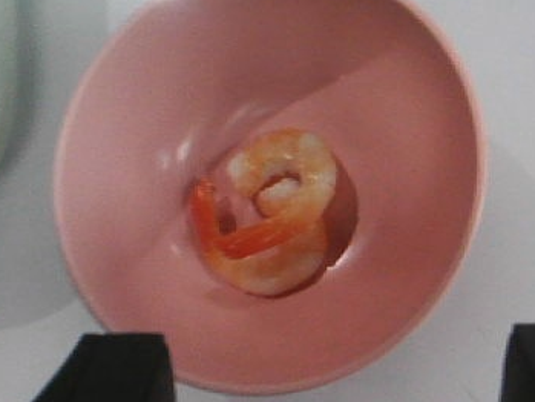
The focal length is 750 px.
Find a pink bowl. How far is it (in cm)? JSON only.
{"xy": [267, 43], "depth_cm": 26.4}
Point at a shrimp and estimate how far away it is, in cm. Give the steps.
Location: (270, 257)
Opposite edges: (207, 263), (337, 171)
Apparent span = sqrt((337 - 207)^2 + (263 - 171)^2) = 159 px
True span ≈ 5.6 cm
Depth = focal length * true span / apparent span = 750 * 5.6 / 159 = 26.4 cm
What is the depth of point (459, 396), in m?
0.263
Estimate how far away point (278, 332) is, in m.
0.244
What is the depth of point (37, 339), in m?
0.294
